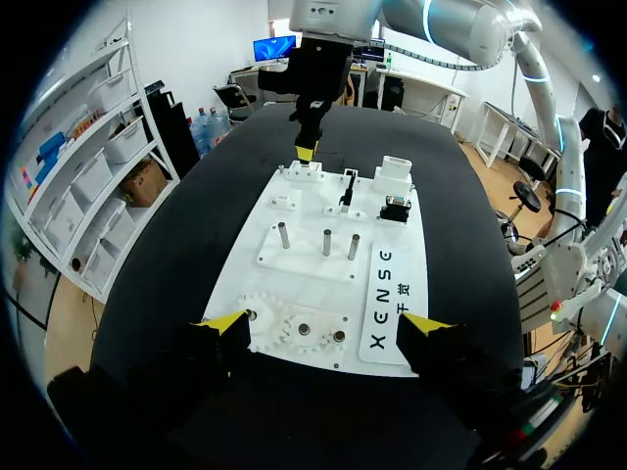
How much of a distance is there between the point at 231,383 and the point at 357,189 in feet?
1.064

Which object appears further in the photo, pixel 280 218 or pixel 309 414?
pixel 280 218

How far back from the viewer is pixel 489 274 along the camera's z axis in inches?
9.28

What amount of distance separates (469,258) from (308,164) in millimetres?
300

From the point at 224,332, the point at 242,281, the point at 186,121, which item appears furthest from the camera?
the point at 186,121

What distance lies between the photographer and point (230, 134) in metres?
0.499

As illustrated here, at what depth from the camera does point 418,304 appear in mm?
214

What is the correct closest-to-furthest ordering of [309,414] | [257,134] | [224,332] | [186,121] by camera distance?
[224,332] → [309,414] → [257,134] → [186,121]

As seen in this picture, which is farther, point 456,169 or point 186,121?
point 186,121

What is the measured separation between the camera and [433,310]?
210mm

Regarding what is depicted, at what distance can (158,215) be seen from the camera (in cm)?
30.3

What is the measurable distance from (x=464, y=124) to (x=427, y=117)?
21.61 inches

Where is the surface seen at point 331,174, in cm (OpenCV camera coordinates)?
(1.5, -11.4, 35.1)

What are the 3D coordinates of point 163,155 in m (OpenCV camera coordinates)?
(-1.110, -0.587, 1.022)

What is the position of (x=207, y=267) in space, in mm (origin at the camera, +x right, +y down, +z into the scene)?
(-154, 37, 242)

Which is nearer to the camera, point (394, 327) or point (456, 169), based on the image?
point (394, 327)

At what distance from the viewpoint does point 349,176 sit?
332 millimetres

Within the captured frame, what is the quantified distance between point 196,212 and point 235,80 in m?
2.821

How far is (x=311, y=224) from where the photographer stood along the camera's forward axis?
0.932 feet

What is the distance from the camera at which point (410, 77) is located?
5.254ft

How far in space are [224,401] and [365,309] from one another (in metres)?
0.185

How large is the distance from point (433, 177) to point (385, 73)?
87.66 inches

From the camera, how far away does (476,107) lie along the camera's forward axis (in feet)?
5.522
